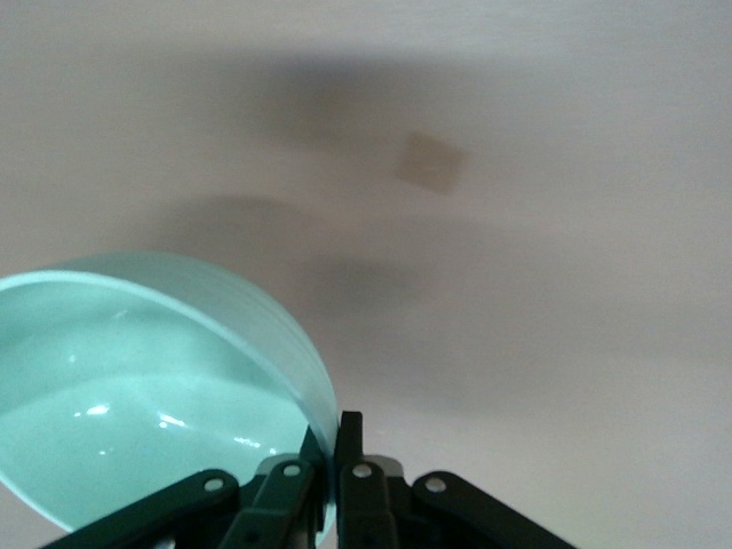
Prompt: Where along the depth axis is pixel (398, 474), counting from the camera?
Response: 4.9 in.

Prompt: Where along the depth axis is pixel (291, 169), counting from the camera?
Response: 8.7 in.

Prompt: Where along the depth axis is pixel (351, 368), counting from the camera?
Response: 11.2 in.

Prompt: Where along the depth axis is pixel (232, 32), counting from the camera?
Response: 7.6 in.

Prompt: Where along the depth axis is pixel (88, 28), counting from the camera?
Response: 7.7 in.

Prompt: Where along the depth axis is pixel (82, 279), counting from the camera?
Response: 4.4 in.

